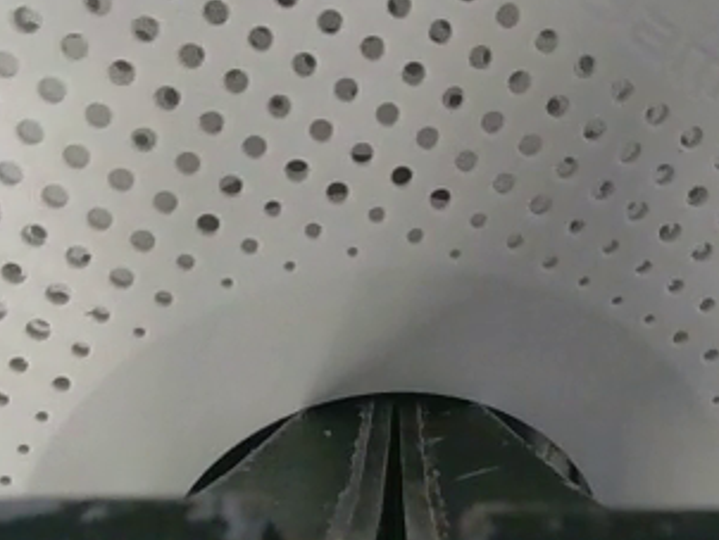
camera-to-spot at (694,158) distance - 9.6 centimeters.
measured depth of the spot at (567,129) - 9.4 centimeters.
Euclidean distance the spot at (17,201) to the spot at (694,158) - 6.9 centimeters.
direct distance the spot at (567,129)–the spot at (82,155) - 4.9 centimeters.
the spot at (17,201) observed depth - 9.4 centimeters.
